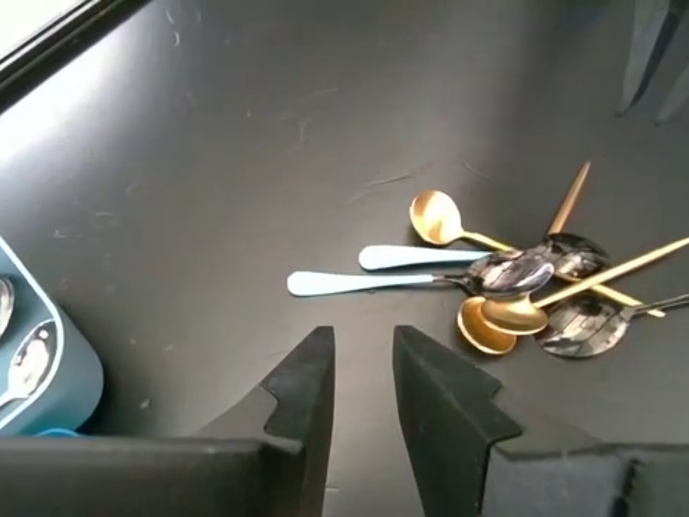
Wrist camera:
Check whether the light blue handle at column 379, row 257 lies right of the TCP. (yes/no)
Yes.
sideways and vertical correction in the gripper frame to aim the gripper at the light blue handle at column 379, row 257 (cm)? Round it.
3 centimeters right, then 5 centimeters down.
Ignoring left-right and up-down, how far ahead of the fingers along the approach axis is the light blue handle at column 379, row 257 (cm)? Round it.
About 21 centimeters.
